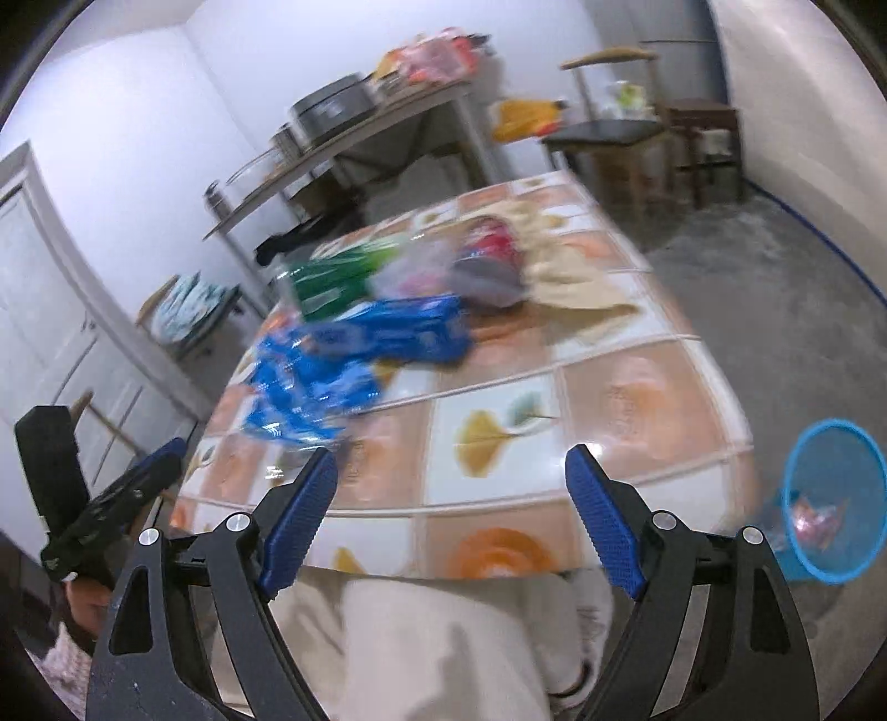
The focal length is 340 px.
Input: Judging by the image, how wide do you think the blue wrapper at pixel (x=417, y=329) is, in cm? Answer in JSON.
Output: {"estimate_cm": 5.5}
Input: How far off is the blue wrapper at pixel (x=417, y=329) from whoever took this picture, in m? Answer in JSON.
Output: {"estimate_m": 0.286}
